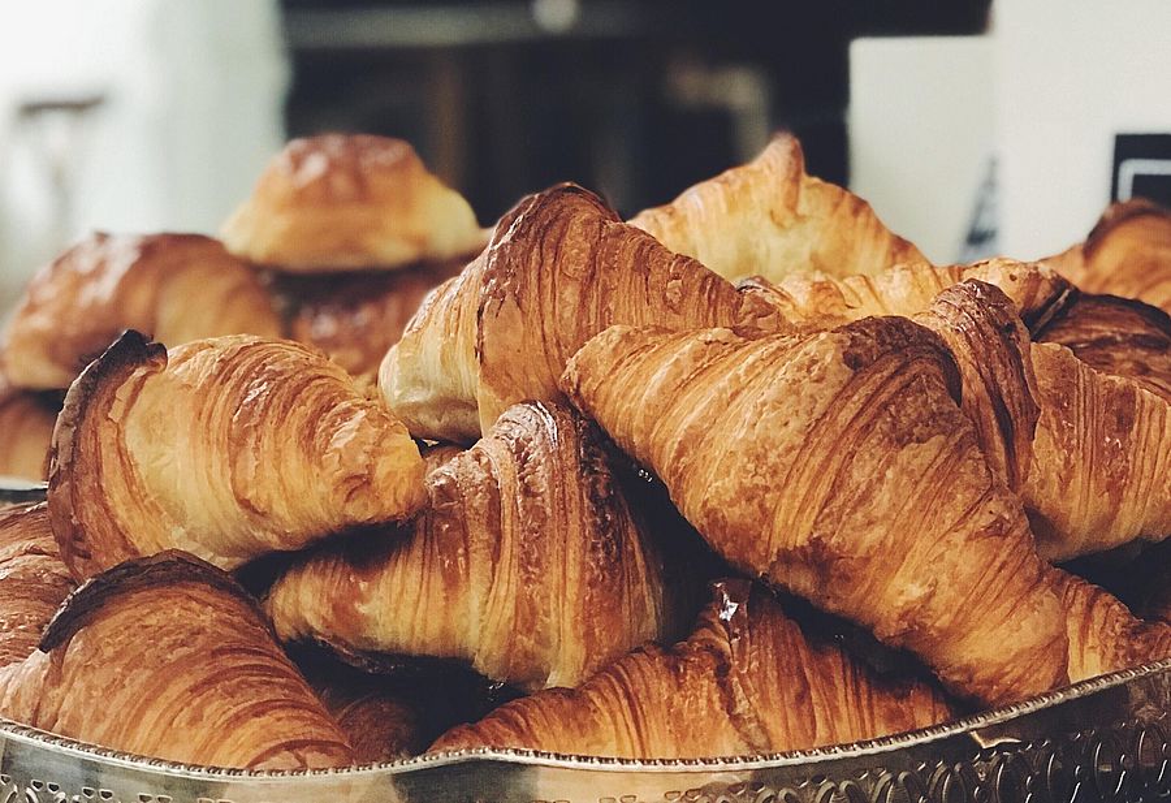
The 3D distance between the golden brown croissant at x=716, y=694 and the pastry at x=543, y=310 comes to 0.13 m.
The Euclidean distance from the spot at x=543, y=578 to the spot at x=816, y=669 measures 0.08 m.
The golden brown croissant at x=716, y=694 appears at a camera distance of 0.52 m.
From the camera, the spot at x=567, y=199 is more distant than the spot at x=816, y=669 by 0.08 m.
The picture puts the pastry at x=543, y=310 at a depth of 0.58 m.
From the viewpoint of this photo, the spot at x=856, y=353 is 0.52 m away.
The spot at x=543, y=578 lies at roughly 0.54 m from the camera.
